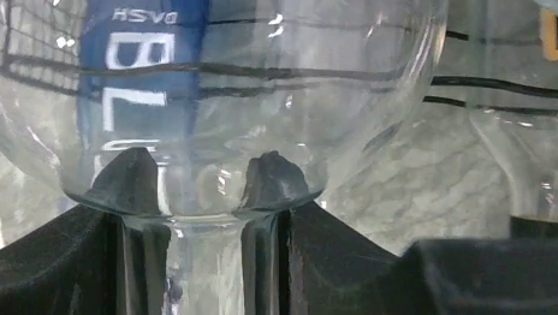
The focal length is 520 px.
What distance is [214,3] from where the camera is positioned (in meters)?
0.090

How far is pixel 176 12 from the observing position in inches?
3.50

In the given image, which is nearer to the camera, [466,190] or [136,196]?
[136,196]

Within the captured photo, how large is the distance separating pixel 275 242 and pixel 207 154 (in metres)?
0.025

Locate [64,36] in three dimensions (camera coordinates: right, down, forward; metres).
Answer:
(-0.040, -0.022, 0.092)

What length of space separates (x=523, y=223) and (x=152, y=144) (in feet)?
0.641

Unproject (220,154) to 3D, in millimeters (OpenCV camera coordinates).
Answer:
(-12, -1, 104)

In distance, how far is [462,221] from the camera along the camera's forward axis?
300 mm

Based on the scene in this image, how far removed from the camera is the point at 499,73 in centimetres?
29.2

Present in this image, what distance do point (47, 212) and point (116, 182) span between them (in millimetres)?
242

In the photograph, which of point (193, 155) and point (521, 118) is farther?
point (521, 118)

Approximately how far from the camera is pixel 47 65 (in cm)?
9.4

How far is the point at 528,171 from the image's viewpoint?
0.285m

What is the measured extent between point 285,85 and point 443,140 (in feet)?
0.710

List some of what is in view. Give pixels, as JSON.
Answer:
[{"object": "clear glass wine bottle", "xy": [191, 7]}]

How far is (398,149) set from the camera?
11.79 inches

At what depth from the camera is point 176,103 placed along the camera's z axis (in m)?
0.097
